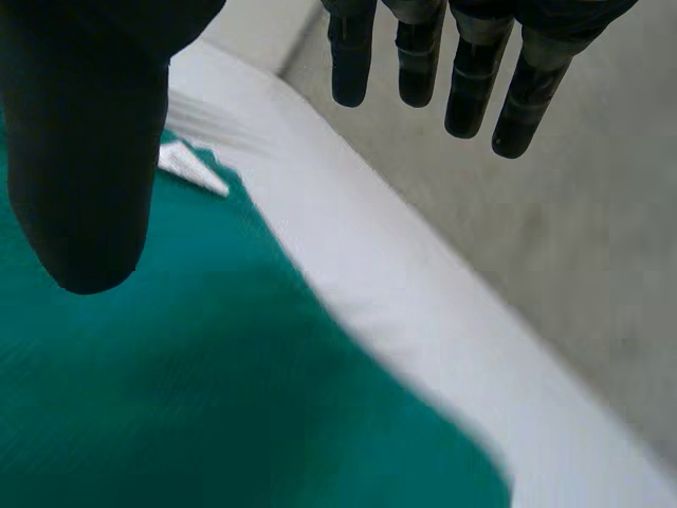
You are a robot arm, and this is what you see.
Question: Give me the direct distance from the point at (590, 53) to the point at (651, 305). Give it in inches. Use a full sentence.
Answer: From the point at (590, 53) to the point at (651, 305) it is 12.7 inches.

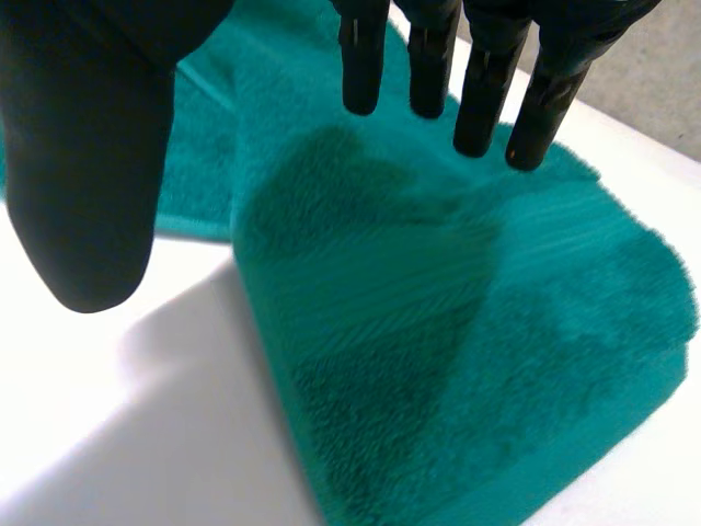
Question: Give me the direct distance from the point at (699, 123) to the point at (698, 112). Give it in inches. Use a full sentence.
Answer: From the point at (699, 123) to the point at (698, 112) it is 0.6 inches.

